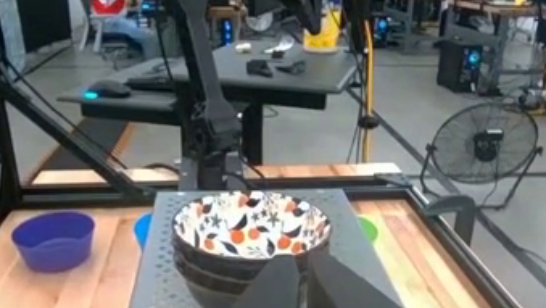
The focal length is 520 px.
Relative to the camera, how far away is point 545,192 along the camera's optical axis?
3123 mm

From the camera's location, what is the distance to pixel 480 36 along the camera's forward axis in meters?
5.096

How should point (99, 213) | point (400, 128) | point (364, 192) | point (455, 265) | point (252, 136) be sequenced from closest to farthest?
point (455, 265) → point (99, 213) → point (364, 192) → point (252, 136) → point (400, 128)

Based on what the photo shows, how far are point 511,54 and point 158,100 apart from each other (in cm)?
469.0

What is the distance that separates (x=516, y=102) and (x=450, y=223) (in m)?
4.119

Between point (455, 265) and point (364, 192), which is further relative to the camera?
point (364, 192)

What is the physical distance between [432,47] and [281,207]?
641.3cm

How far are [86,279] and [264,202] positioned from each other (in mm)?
400

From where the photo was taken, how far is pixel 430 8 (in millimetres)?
6334

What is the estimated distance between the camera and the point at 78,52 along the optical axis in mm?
5795

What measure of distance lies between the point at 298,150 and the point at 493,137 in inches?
44.21

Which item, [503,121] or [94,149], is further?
[503,121]

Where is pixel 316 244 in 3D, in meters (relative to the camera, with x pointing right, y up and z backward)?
(0.032, -0.069, -0.392)

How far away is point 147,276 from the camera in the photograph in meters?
0.466

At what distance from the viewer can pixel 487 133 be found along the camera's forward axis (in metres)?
2.872

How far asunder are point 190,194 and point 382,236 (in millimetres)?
370

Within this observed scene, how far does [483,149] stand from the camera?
2.898 metres

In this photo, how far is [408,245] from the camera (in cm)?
83.1

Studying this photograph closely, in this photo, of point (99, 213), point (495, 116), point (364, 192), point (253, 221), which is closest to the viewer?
point (253, 221)

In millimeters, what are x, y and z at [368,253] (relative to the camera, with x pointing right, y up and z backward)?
(94, -100, -517)

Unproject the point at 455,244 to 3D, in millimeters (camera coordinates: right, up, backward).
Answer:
(282, -141, -814)

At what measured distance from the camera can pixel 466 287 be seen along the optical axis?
727 mm

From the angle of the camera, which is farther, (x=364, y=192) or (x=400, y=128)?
(x=400, y=128)
